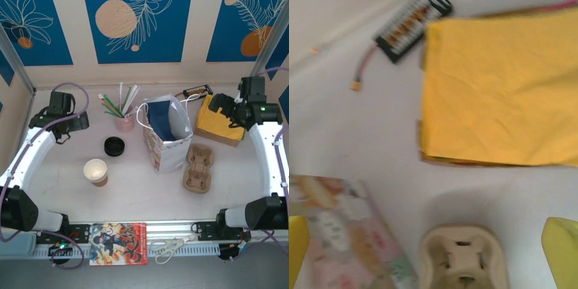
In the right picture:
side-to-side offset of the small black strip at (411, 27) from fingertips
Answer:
left by 2.4 centimeters
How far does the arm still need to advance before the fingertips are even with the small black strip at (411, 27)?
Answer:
39.8 centimeters
